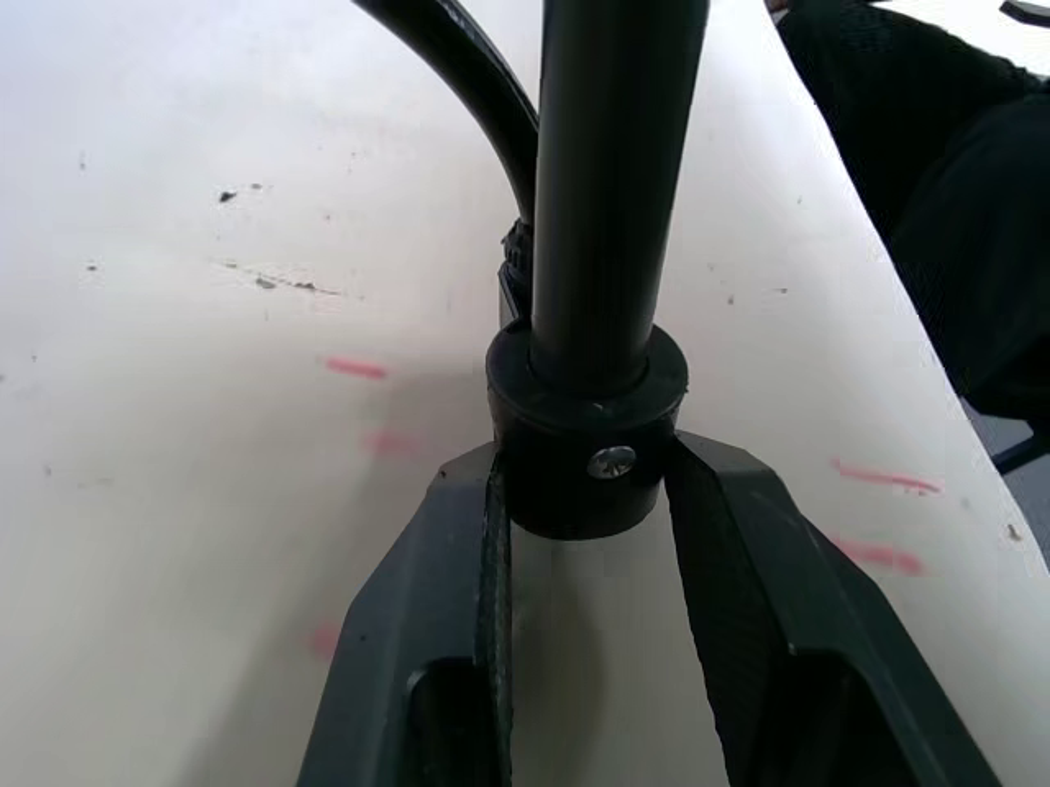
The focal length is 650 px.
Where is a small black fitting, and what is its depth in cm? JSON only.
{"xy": [581, 458], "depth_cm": 8.4}
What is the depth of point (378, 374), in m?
0.128
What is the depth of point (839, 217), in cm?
20.1
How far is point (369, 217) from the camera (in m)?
0.162
